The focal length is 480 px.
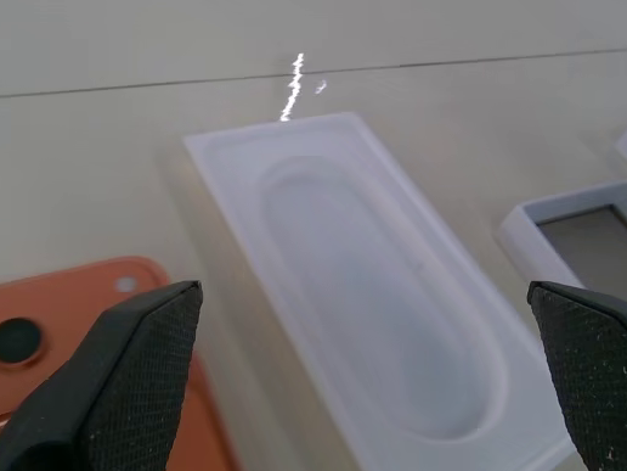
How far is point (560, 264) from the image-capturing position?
0.210 m

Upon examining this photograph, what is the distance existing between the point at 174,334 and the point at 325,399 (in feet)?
0.286

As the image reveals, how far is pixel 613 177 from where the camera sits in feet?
0.951

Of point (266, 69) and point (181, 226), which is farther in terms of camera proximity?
point (266, 69)

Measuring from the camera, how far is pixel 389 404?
0.164 meters

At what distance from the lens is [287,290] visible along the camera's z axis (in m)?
0.186

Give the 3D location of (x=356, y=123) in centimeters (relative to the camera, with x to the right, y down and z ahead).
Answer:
(2.3, -6.0, 26.0)

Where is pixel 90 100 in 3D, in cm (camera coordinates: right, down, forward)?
(-10.5, -6.3, 22.9)

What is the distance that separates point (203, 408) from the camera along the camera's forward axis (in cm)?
13.7

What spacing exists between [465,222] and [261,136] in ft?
0.350

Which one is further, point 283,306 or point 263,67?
point 263,67

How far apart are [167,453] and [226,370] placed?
0.260ft

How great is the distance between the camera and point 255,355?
16.6 cm

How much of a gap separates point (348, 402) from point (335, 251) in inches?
2.55

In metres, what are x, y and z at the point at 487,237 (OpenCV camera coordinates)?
(0.083, 0.001, 0.226)

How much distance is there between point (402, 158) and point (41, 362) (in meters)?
0.184

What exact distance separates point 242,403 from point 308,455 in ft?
0.088

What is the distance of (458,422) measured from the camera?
165 millimetres

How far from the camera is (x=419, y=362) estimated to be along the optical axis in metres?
0.177

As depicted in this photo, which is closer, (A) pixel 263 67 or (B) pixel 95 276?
(B) pixel 95 276

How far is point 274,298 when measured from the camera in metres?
0.182
